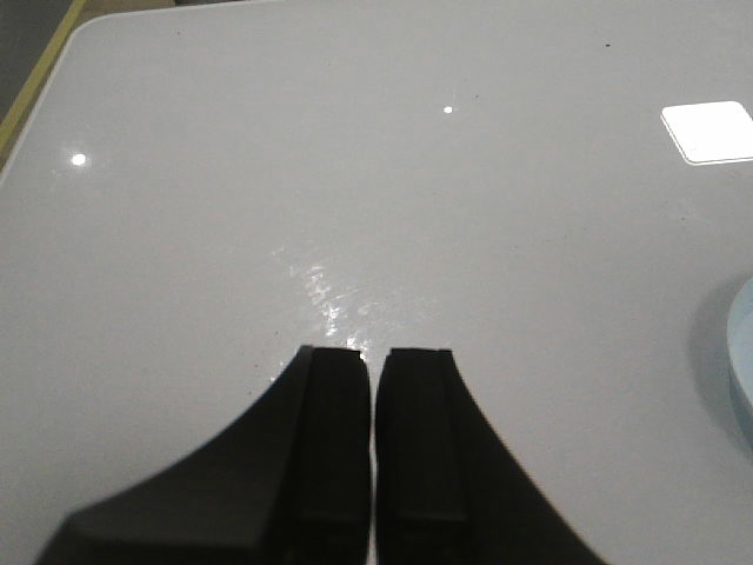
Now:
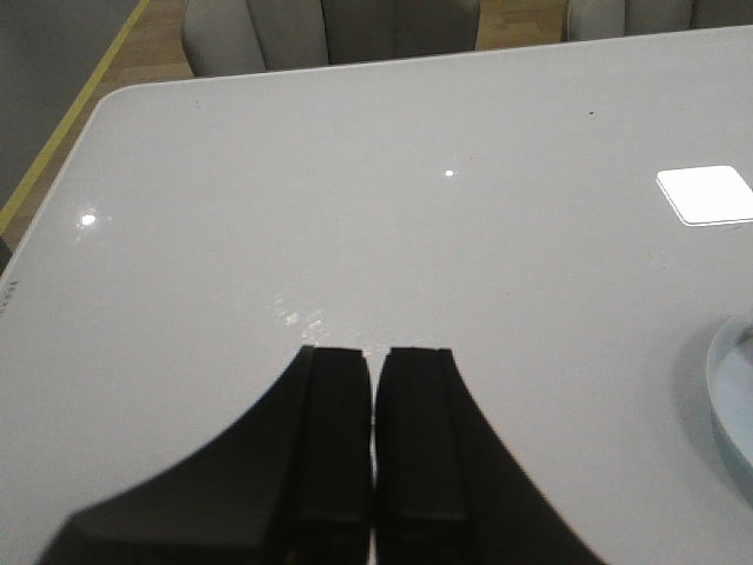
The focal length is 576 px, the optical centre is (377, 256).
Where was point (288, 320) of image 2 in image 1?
[285, 276]
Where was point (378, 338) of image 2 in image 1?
[378, 294]
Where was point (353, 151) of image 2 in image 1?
[349, 89]
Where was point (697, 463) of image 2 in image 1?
[714, 430]
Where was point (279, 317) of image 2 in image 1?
[275, 273]
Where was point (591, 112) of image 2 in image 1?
[608, 46]
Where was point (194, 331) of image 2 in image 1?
[182, 288]
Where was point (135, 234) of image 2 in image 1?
[116, 182]
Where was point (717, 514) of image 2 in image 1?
[733, 485]
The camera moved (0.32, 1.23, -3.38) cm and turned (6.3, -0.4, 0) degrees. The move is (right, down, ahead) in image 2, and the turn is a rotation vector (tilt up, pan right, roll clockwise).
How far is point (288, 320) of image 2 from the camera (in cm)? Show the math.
Match in image 1: (285, 276)
Lens distortion: small
Without the rotation = (285, 276) rotated by (-6.3, 0.4, 0) degrees = (288, 340)
Shift in y = 340 − 320 = 20 px
Pixels from centre = 340 − 256 = 84 px
Depth = (focal length × move down − pixels from centre × move ahead) / shift = (576 × 1.23 − 84 × (-3.38)) / 20 = (708.48 − (-283.92)) / 20 = 992.4 / 20 = 49.6 cm
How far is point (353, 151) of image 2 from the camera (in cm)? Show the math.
Match in image 1: (349, 89)
Lens distortion: small
Without the rotation = (349, 89) rotated by (-6.3, 0.4, 0) degrees = (354, 156)
Shift in y = 156 − 151 = 5 px, too small to triangulate
Estimated depth ≈ 66.0 cm
